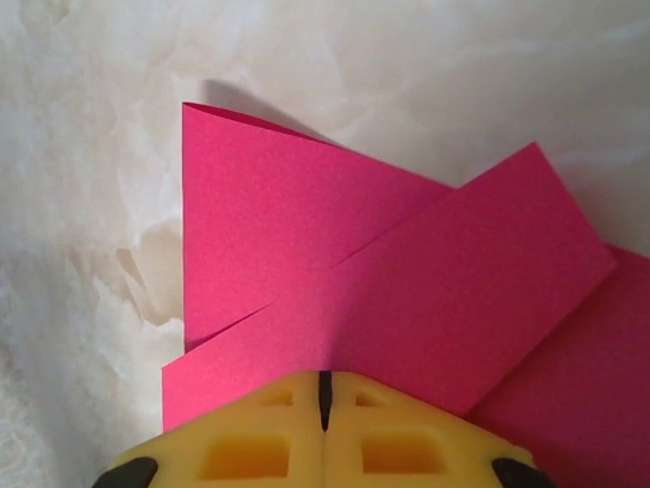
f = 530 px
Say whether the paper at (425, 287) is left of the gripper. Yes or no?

No.

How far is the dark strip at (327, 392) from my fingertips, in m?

0.014 m.

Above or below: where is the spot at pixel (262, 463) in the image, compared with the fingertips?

Below.

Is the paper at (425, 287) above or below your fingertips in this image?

Above.

